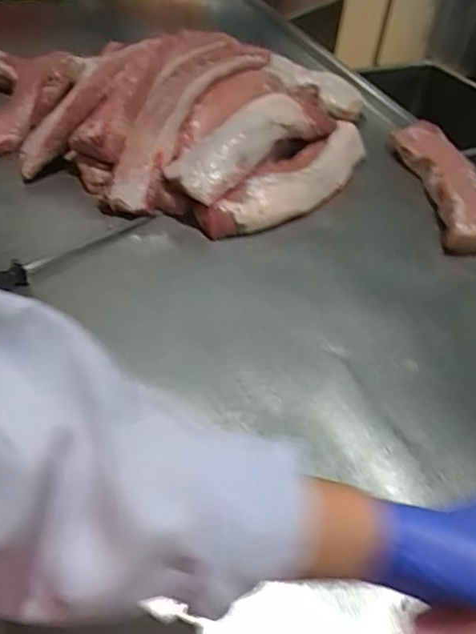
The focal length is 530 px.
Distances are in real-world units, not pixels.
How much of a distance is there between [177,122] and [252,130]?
16.1cm

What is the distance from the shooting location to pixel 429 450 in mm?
721

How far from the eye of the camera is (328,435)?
718 millimetres

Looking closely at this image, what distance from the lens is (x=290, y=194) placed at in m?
1.018

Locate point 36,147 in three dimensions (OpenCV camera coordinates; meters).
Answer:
(-0.404, -0.340, 1.076)

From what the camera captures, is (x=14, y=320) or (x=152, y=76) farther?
(x=152, y=76)

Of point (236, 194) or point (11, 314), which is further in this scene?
point (236, 194)

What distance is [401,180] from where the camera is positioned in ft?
4.067

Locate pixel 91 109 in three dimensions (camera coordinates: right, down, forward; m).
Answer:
(-0.290, -0.412, 1.061)

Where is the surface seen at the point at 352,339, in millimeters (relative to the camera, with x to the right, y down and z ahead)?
(187, 37, 851)

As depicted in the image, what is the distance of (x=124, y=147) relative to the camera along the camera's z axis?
104.5 centimetres

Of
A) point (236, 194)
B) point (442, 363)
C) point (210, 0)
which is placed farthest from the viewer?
point (210, 0)

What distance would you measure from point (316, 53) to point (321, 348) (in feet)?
4.319

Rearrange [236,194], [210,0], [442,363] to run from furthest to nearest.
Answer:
[210,0] > [236,194] > [442,363]

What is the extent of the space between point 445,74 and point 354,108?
924mm

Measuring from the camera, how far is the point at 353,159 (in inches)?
46.14

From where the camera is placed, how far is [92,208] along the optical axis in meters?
1.035

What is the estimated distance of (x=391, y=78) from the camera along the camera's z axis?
2062 mm

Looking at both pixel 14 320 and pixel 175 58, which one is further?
pixel 175 58

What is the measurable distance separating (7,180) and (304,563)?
1.008m

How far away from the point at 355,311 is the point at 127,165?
0.522 metres

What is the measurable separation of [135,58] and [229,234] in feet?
1.381

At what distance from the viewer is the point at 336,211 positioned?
3.657ft
